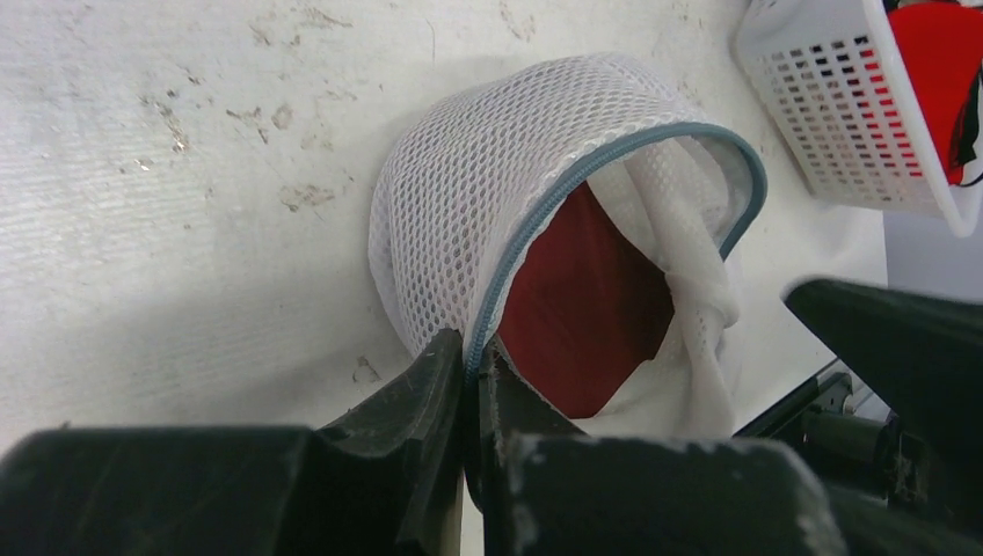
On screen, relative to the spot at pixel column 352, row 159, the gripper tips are lower.
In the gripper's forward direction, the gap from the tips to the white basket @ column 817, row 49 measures 0.254 m.
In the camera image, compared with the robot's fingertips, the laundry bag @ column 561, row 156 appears higher.
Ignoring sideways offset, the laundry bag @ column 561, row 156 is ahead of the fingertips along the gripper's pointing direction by 0.026 m.
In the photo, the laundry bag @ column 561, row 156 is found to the right of the gripper.
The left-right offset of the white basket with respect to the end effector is 0.223 m right.
